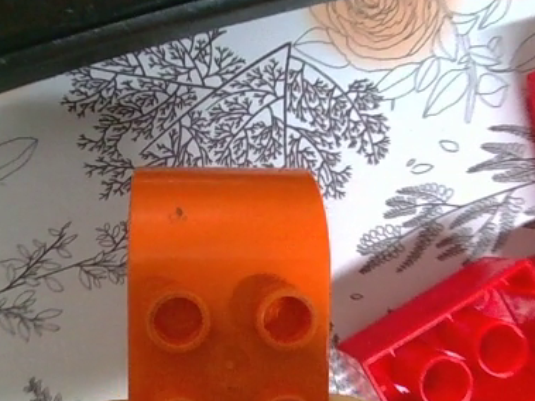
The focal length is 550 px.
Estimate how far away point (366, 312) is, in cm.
14.8
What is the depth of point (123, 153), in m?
0.143
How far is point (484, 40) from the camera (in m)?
0.154
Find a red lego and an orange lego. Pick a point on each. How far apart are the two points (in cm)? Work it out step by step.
Red lego: pixel (475, 353), depth: about 12.7 cm
Orange lego: pixel (227, 244), depth: about 8.0 cm
Offset across the image: about 6.4 cm
Depth offset = 12.7 - 8.0 = 4.7 cm
Straight-line distance = sqrt(offset across the image^2 + depth offset^2) = sqrt(6.4^2 + 4.7^2) = 7.9 cm
